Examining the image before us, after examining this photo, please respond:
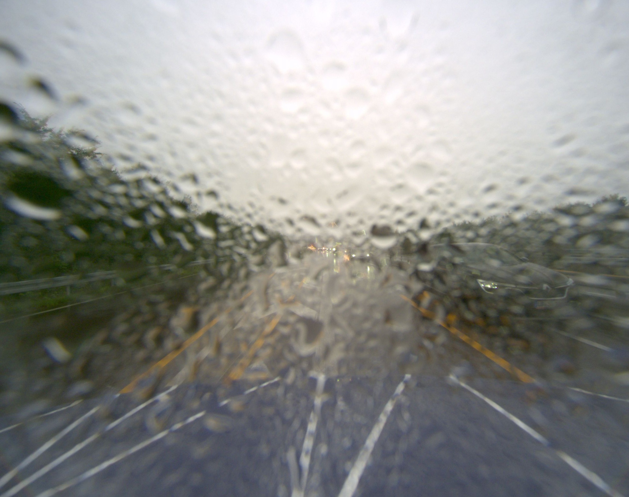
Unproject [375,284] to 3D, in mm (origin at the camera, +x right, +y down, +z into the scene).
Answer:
(2615, 1535, 10339)

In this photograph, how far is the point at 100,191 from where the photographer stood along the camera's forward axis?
13.8 m

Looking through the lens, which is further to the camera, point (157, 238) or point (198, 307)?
point (157, 238)

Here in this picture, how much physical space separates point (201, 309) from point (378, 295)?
17.7 feet

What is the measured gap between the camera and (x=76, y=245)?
13.4m

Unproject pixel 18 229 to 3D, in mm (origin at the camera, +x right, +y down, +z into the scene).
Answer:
(-12472, -797, 11058)

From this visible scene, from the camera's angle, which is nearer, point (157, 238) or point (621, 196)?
point (157, 238)

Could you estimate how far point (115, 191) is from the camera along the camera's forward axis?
17386mm

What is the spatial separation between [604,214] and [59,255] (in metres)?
55.8

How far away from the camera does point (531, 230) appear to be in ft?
148

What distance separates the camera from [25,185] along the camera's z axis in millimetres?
11640

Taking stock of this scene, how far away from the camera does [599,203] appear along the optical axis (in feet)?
111

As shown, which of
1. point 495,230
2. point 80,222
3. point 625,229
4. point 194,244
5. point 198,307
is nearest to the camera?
point 198,307

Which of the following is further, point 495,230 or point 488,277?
point 495,230

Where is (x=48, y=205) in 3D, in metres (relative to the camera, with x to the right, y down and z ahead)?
(-12.59, -2.00, 12.40)

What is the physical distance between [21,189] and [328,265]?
17.7m

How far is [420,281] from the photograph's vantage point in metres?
6.83

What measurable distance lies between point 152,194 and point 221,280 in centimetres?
1879

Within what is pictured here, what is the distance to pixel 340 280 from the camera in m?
11.9

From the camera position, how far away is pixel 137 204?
17.2 metres

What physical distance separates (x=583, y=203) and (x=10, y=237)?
203ft

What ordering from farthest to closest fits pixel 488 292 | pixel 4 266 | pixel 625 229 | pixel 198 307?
1. pixel 625 229
2. pixel 4 266
3. pixel 198 307
4. pixel 488 292

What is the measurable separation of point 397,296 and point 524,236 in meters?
54.0
